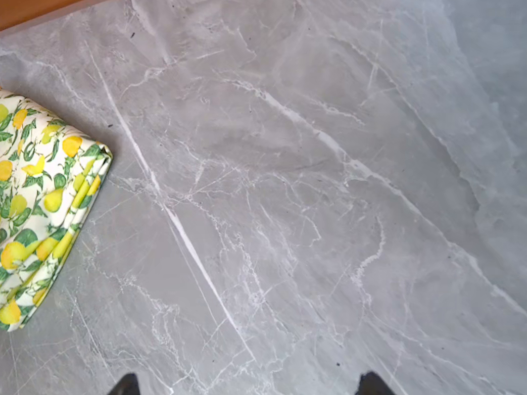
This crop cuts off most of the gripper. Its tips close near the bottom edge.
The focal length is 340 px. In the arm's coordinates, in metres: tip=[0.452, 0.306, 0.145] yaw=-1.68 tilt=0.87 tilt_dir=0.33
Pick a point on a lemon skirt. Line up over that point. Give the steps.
Lemon skirt: at (18, 186)
Going straight down, the gripper lands at: (341, 345)
Error right in the image ≈ -0.305 m
Error up in the image ≈ 0.133 m
Image right, in the arm's axes = (cos(yaw), sin(yaw)) = (cos(-1.68), sin(-1.68)) = (-0.109, -0.994)
Image up, in the arm's axes = (-sin(yaw), cos(yaw)) = (0.994, -0.109)
Move = error right * image right + error up * image up = -0.305 * (-0.109, -0.994) + 0.133 * (0.994, -0.109) = (0.165, 0.289) m
Goal = tip + move = (0.452, 0.306) + (0.165, 0.289) = (0.617, 0.595) m
Distance to move = sqrt(0.165^2 + 0.289^2) = 0.333 m
Already lined up (within 0.02 m)? 0.333 >= 0.02, so no
